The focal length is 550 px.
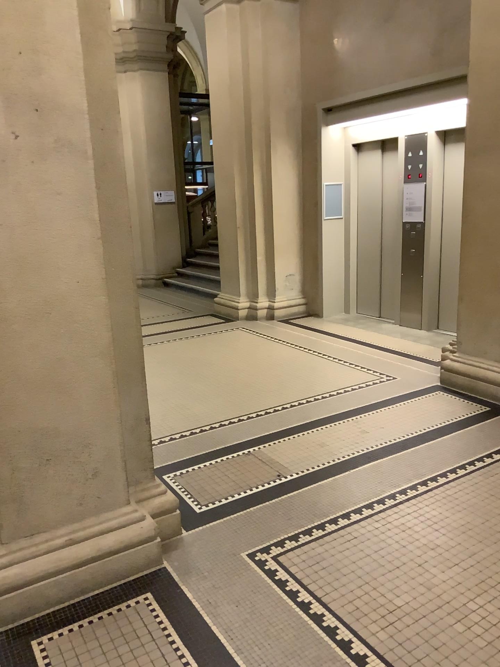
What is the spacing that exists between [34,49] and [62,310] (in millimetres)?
946

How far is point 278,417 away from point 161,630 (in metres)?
2.16

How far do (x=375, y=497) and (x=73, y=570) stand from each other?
1.55 meters

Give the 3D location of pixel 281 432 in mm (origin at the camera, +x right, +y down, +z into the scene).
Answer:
(225, 739, 3848)

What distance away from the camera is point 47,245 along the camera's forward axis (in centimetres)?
210

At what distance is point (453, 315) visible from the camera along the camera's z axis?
196 inches

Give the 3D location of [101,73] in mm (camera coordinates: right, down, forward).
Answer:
(-603, -1037, 2268)

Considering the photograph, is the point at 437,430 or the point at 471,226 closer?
the point at 437,430

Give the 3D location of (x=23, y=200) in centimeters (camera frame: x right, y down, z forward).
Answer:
(-82, -46, 202)

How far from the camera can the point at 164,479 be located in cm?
325

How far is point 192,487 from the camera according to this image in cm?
316

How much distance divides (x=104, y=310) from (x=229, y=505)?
132 centimetres

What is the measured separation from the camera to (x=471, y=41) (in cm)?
406

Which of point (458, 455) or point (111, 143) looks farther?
point (458, 455)

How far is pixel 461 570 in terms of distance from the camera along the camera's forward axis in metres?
2.36

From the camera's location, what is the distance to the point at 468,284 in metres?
4.36

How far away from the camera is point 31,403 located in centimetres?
217

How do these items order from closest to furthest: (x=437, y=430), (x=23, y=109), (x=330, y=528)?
1. (x=23, y=109)
2. (x=330, y=528)
3. (x=437, y=430)

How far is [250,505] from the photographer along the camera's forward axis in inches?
116

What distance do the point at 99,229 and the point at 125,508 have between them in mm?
1229

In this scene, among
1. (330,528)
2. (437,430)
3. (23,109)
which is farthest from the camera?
(437,430)

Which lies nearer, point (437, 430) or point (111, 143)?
point (111, 143)

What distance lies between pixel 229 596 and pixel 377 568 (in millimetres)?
654
